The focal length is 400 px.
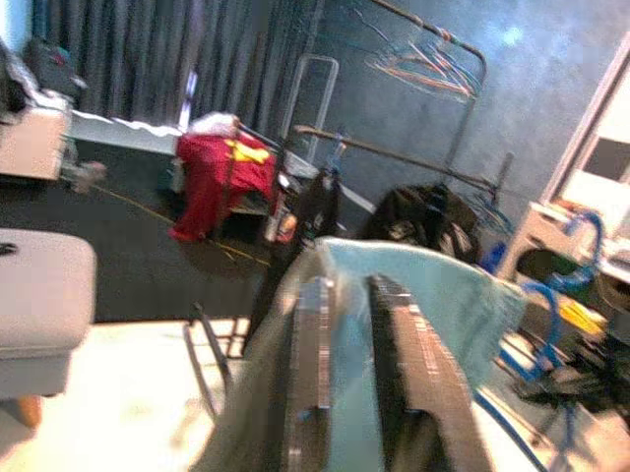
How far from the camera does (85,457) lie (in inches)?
37.54

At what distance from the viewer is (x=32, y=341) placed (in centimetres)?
86.5

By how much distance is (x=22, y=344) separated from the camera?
2.808 ft

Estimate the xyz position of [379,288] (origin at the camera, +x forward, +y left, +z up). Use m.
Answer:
(0.096, -0.015, -0.014)

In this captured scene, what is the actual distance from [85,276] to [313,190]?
655mm

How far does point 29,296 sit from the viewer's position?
925mm

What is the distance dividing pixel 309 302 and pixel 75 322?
3.353ft

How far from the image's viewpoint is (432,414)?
0.064 m

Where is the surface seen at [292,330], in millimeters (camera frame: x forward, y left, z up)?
(78, 5, -19)

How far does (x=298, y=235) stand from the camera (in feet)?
3.526

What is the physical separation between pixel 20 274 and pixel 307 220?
0.725 meters

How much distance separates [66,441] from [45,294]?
367 mm

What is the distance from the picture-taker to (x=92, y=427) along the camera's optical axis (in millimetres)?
1023

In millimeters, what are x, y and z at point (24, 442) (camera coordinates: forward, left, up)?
(942, 691, -499)

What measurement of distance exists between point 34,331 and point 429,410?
104.2cm

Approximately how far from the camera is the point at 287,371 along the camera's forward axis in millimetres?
70

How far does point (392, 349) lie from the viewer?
7.8cm
